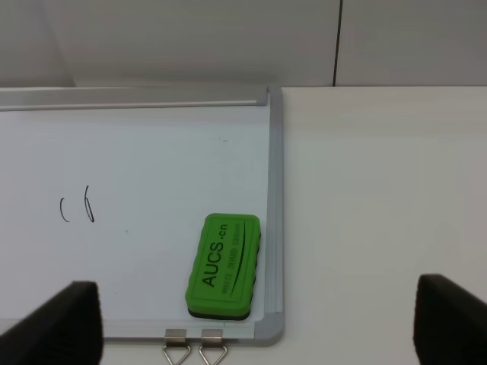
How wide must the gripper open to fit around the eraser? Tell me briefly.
I'd put it at 2.2 inches.

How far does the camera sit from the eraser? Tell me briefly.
16.7 inches.

